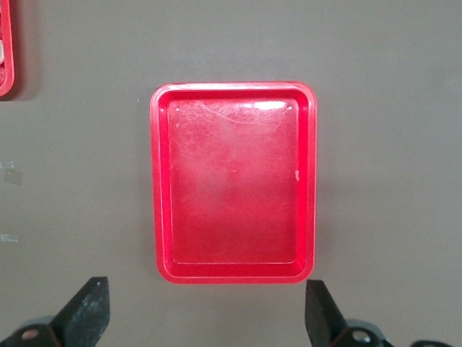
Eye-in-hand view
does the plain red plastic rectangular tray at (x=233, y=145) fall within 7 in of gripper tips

no

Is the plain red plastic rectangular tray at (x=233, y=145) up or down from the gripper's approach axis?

up

